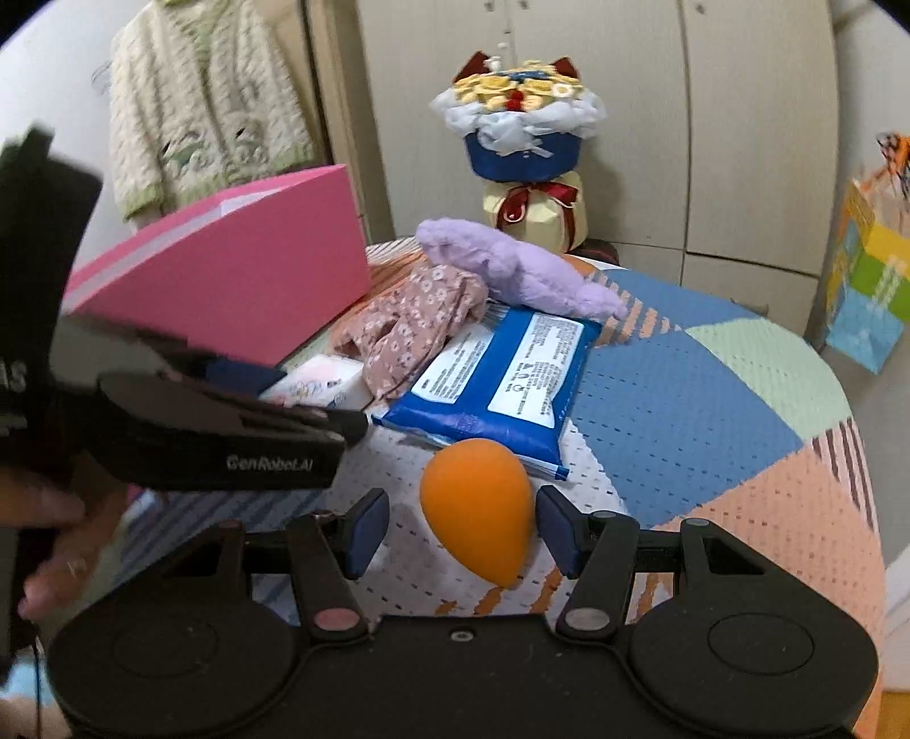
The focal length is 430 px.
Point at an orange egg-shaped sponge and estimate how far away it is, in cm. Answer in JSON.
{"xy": [475, 486], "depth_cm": 12.5}
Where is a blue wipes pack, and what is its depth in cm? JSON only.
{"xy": [504, 381], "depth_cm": 19.3}
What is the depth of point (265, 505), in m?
0.181
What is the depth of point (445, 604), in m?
0.138
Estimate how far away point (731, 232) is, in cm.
71.1
